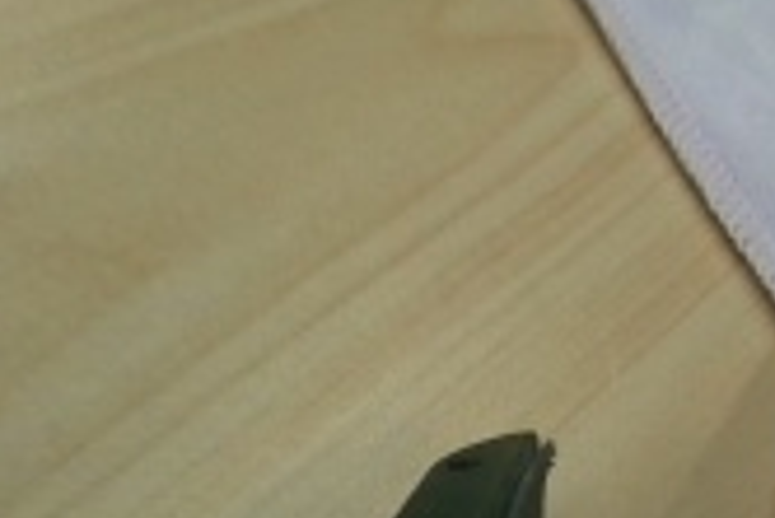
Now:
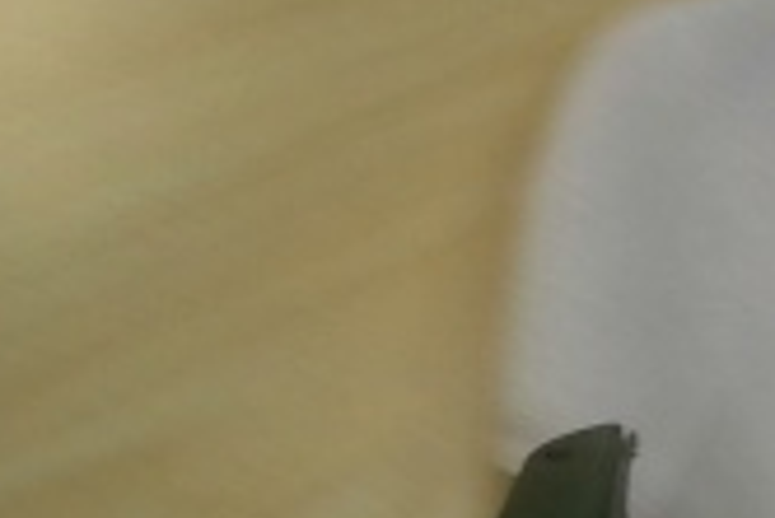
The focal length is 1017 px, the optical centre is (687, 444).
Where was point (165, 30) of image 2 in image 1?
out of view
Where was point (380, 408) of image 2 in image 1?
[251, 173]
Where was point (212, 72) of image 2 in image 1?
out of view
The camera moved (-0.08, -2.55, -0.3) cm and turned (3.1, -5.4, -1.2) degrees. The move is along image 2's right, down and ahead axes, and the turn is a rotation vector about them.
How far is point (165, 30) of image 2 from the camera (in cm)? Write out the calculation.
In image 1: out of view, so can't triangulate
Depth ~ 17.7 cm
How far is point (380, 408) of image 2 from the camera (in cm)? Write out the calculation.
In image 1: (251, 173)
Lens distortion: small
With the camera's turn undone = (251, 173) rotated by (-3.1, 5.4, 1.2) degrees = (370, 232)
Disparity in y = 232 - 408 = -176 px
Pixels from centre = 232 - 444 = -212 px
Depth = (focal length * move down - pixels from centre * move ahead) / disparity = (1017 * (-2.55) - (-212) * (-0.3)) / (-176) = (-2593.35 - 63.6) / (-176) = -2656.95 / (-176) = 15.1 cm
